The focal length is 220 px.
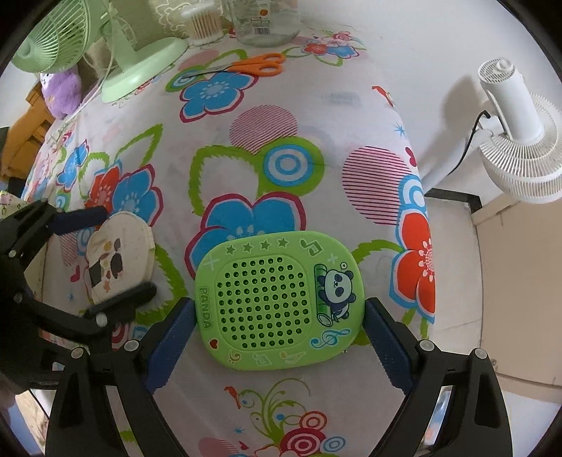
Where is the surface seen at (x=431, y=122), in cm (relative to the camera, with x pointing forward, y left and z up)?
(42.1, -42.0, 32.5)

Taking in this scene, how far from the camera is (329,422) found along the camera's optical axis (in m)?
0.10

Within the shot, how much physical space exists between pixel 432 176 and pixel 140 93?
0.65m

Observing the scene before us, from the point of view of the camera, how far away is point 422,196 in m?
0.13

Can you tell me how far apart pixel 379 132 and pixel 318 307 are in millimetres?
143

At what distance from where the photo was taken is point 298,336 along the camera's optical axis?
10.1cm

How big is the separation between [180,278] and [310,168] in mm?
114

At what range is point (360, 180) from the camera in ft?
0.45

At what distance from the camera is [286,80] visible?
0.17 m

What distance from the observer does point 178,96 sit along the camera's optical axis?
0.18 metres

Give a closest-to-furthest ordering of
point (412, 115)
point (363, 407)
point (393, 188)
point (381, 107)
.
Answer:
1. point (363, 407)
2. point (393, 188)
3. point (381, 107)
4. point (412, 115)

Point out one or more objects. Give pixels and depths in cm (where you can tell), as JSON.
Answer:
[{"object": "green panda speaker box", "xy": [277, 302], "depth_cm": 10.6}, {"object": "purple plush", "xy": [61, 91]}, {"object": "green desk fan", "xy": [63, 31]}, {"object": "white fan", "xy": [519, 140]}, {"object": "toothpick holder", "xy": [206, 23]}]

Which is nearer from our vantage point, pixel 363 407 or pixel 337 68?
pixel 363 407

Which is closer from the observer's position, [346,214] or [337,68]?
[346,214]

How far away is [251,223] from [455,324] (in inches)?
44.54

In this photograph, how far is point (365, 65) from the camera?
17.4 cm

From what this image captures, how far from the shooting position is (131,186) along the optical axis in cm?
15.3

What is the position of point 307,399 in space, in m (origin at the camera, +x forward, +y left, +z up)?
(0.104, -0.017, -0.096)
